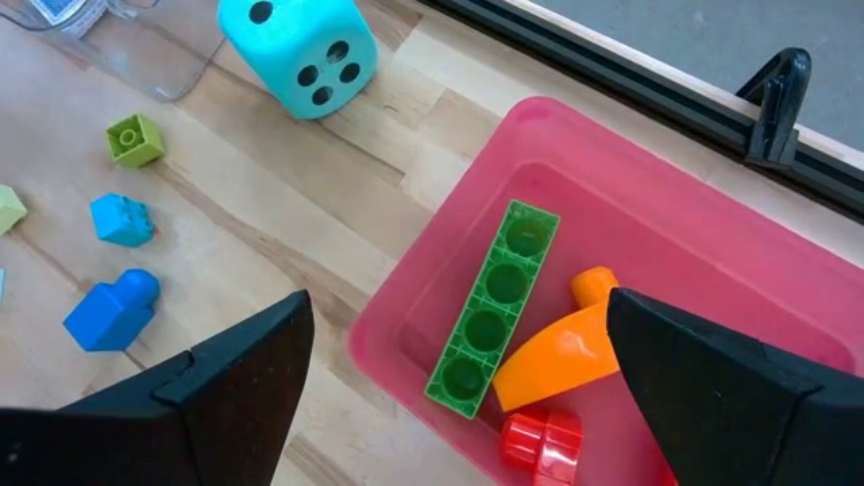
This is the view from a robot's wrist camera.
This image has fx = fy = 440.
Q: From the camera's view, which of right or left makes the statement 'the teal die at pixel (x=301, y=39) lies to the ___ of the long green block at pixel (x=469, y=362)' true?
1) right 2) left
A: 2
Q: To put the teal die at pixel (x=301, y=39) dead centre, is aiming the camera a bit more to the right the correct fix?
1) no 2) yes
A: 1
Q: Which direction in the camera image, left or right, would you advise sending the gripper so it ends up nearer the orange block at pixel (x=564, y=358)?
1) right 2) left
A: 1
